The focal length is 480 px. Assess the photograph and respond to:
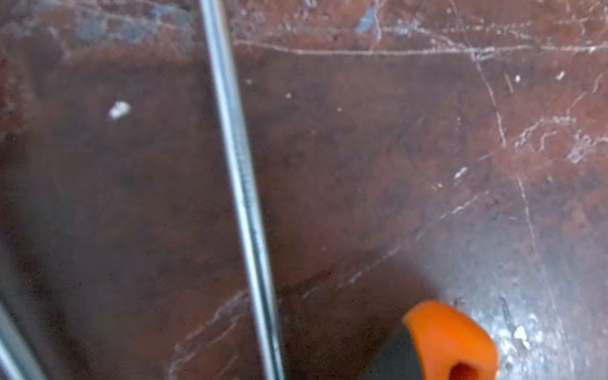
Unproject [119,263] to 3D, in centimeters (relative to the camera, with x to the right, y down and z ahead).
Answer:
(-3.3, 1.3, 10.3)

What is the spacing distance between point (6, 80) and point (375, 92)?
0.066m

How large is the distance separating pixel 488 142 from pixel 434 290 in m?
0.035

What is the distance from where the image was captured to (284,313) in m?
0.106

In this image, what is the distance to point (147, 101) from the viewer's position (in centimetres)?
10.1

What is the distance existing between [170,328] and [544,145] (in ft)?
0.295

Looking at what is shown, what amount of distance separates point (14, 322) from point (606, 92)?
0.426 feet

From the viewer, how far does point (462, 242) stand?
10.7cm

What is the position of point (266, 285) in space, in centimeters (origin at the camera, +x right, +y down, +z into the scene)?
(-0.6, 1.8, 10.2)

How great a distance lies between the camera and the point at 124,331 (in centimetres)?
10.4

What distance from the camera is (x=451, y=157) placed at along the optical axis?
106 mm

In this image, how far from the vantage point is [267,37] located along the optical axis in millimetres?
101

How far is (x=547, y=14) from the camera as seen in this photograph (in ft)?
0.343

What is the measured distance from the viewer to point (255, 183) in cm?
10.1

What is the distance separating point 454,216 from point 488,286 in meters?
0.018

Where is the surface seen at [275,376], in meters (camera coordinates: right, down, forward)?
(-0.005, 0.036, 0.105)

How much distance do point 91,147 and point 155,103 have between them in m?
0.013

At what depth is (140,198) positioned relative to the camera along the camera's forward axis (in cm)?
10.2
